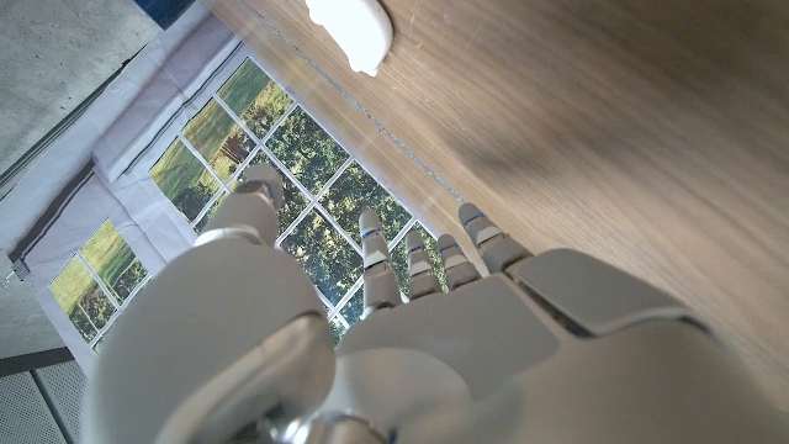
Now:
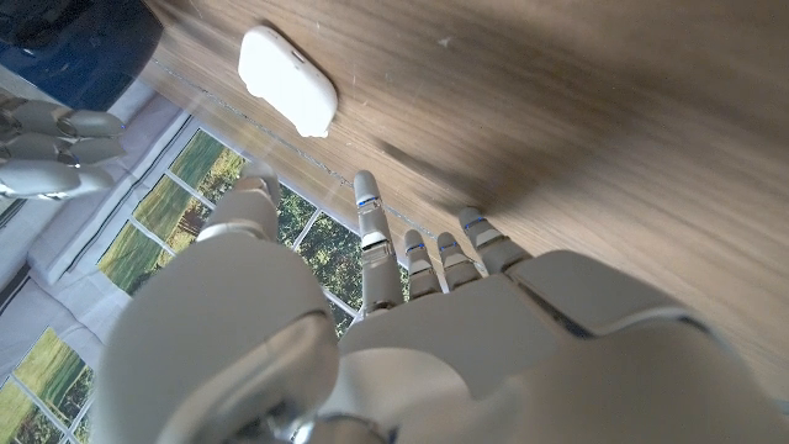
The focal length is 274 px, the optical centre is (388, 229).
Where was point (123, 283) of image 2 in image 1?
[170, 193]
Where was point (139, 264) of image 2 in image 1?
[184, 179]
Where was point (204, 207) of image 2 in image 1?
[245, 136]
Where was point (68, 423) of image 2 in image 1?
[120, 302]
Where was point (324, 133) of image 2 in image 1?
[373, 72]
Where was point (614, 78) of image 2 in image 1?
[668, 40]
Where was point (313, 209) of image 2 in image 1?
[347, 156]
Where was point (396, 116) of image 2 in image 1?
[447, 62]
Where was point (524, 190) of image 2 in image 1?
[558, 155]
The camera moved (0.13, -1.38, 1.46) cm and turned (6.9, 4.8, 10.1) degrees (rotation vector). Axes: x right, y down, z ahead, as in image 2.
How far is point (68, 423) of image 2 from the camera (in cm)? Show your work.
Match in image 1: (120, 302)
Lens distortion: small, but non-square pixels can throw off triangulation
Depth by eye ~ 57.9 cm
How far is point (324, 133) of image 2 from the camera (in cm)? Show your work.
Match in image 1: (373, 72)
Lens distortion: small, but non-square pixels can throw off triangulation
Depth by eye ~ 18.6 cm
